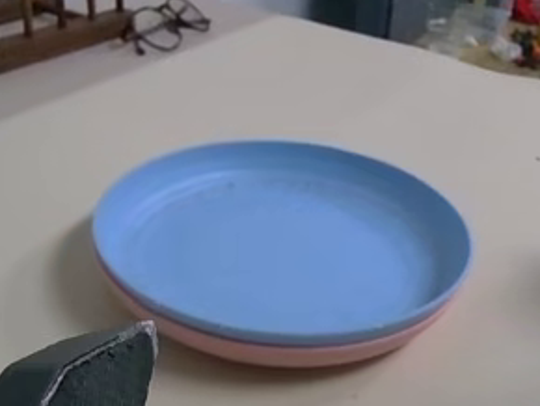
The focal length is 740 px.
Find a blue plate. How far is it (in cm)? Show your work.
Position in the image: (257, 243)
Edge pixels: (95, 243), (470, 243)
Size in pixels = 470 - 95 = 375 px
Actual size ≈ 18.7 cm
Depth = focal length · actual size / size in pixels = 740 · 18.7 / 375 = 36.9 cm
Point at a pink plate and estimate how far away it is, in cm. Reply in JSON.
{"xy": [250, 354], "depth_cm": 30.4}
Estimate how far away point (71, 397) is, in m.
0.076
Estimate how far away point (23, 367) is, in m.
0.078
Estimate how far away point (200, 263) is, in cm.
37.3
